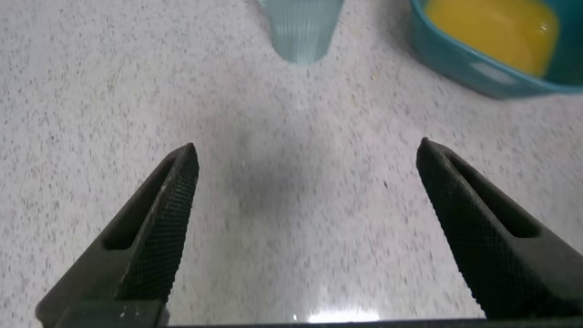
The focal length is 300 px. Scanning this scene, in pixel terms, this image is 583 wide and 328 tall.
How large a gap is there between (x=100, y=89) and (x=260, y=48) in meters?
0.20

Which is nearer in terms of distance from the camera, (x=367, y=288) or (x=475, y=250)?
(x=475, y=250)

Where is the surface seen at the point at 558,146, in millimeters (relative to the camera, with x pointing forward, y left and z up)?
(325, -304, 19)

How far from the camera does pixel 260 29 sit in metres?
0.37

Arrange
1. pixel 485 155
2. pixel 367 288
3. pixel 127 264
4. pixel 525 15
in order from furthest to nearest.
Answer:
1. pixel 525 15
2. pixel 485 155
3. pixel 367 288
4. pixel 127 264

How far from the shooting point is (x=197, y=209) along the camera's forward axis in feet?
1.01

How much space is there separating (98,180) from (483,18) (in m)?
0.50

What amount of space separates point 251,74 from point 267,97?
36 millimetres

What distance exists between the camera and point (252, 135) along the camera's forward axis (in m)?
0.33

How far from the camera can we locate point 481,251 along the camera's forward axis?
84 mm

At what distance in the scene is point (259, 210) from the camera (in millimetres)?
308

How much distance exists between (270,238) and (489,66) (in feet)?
0.87

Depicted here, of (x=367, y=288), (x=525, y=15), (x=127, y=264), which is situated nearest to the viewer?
(x=127, y=264)

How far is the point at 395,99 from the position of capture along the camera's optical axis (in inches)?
13.42

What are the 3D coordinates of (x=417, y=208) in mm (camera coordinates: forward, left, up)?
(308, -139, -48)

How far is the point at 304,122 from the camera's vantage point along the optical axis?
33.4 centimetres

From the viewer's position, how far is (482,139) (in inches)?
12.90

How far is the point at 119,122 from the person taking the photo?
335 millimetres

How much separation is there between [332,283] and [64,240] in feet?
0.91

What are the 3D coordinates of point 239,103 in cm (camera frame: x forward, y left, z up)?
(34.1, 5.4, 6.9)

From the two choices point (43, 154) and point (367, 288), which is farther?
point (43, 154)

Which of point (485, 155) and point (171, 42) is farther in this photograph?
point (171, 42)

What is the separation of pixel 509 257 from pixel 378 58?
32.4 centimetres
